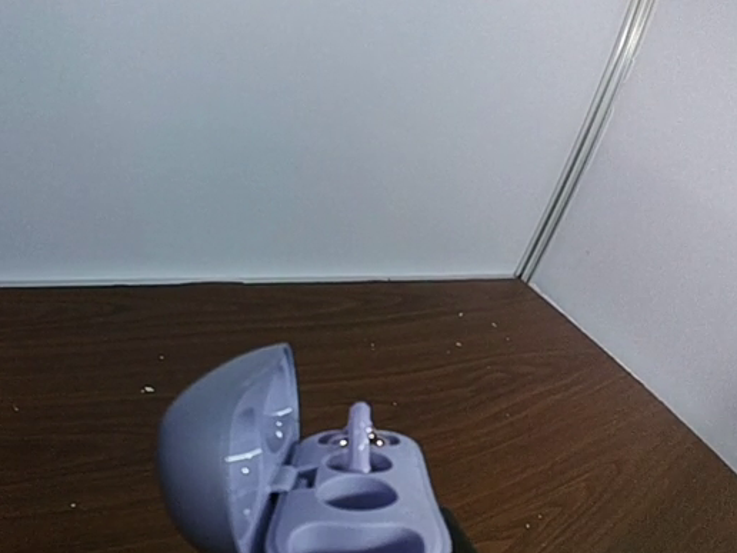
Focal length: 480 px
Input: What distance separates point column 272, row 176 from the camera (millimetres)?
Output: 594mm
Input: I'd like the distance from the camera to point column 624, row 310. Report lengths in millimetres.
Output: 823mm
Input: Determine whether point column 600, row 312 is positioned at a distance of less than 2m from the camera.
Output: yes
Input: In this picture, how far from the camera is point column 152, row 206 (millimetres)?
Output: 528mm
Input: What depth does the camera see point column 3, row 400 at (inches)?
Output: 12.8in
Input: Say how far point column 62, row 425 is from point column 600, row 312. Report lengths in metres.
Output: 0.894m
